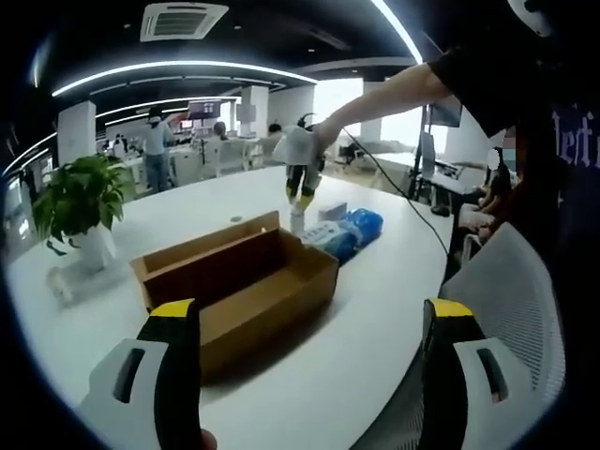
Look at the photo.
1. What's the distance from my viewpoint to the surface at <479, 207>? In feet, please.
The surface at <479, 207> sits 5.0 ft from the camera.
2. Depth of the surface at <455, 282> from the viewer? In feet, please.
The surface at <455, 282> sits 1.1 ft from the camera.
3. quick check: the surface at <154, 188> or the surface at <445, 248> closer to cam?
The surface at <154, 188> and the surface at <445, 248> differ in depth, and the closer of them is the surface at <445, 248>.
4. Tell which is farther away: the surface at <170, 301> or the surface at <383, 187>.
Given the surface at <170, 301> and the surface at <383, 187>, the farther one from the lens is the surface at <383, 187>.
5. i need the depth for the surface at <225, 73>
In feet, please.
By my estimate, the surface at <225, 73> is 13.7 ft from the camera.
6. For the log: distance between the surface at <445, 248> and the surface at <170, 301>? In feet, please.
Measured point to point, the surface at <445, 248> and the surface at <170, 301> are 2.3 ft apart.
